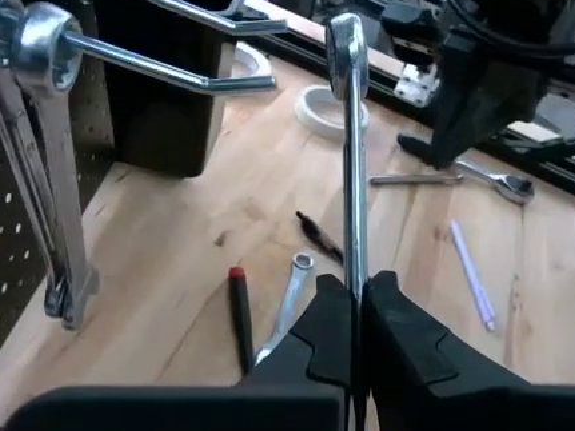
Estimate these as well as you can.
is point (231, 88) more distant from the lens than point (100, 258)
(Y/N)
N

I'd like the distance from the camera to point (455, 351). Tell me briefly.
66 mm, roughly.

Can you estimate how far point (516, 236) is from point (259, 182)? Tell me briefly.
approx 319 mm

Next: point (107, 146) or point (516, 236), which is closer to the camera? Tell me briefly.
The closer one is point (107, 146).

Report the depth value at point (548, 55). Tell me briefly.
About 248 mm from the camera.

Guess how far point (259, 182) is from the lens. Tell me briefly.
Roughly 467 mm from the viewpoint.

